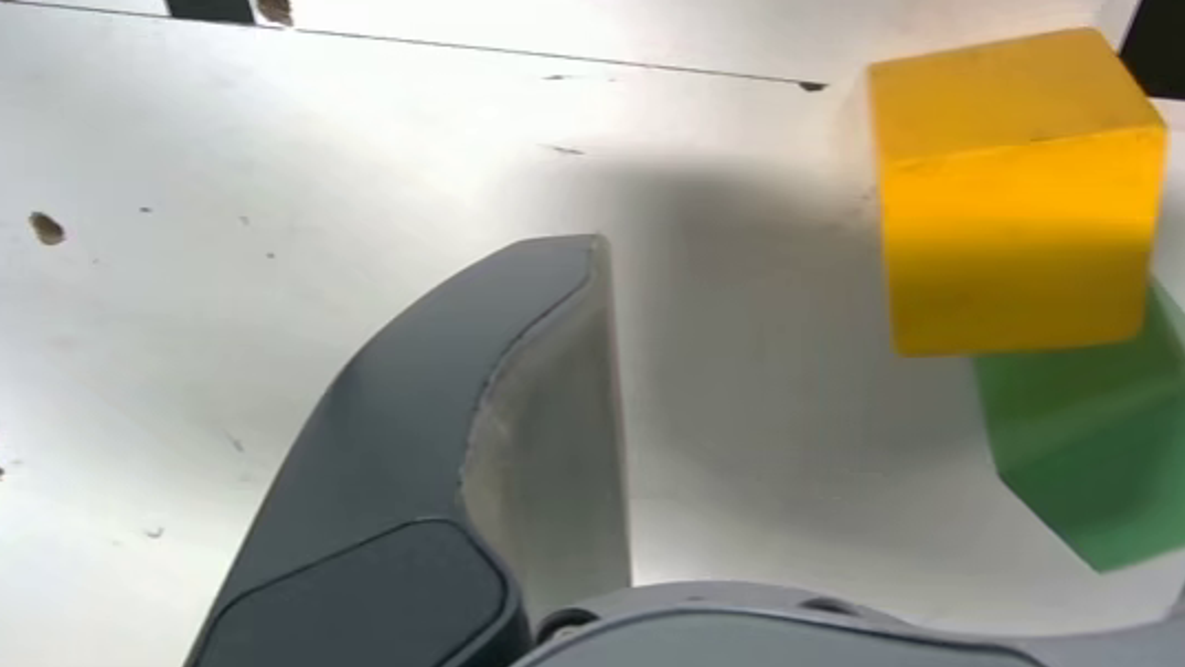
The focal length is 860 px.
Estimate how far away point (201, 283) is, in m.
0.231
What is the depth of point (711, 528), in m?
0.257
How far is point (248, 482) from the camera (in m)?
0.285
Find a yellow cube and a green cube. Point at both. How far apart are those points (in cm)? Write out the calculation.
Yellow cube: pixel (1020, 146), depth ~ 12.7 cm
Green cube: pixel (1119, 442), depth ~ 14.6 cm
Gap across the image ~ 5.3 cm
Depth gap = 14.6 - 12.7 = 1.9 cm
Total distance = sqrt(gap across the image**2 + depth gap**2) = sqrt(5.3**2 + 1.9**2) = 5.6 cm
